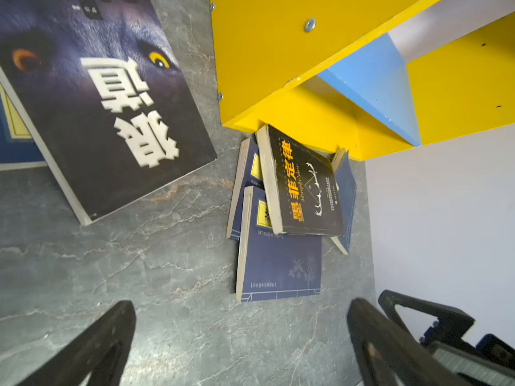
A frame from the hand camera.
**Question:** The black book located at (x=298, y=172): left or right of the hand?
A: right
B: left
**Answer:** A

**Question:** Would the hand remain short of the black book located at (x=298, y=172) following a 16 in forward move along its axis?
A: No
B: Yes
**Answer:** A

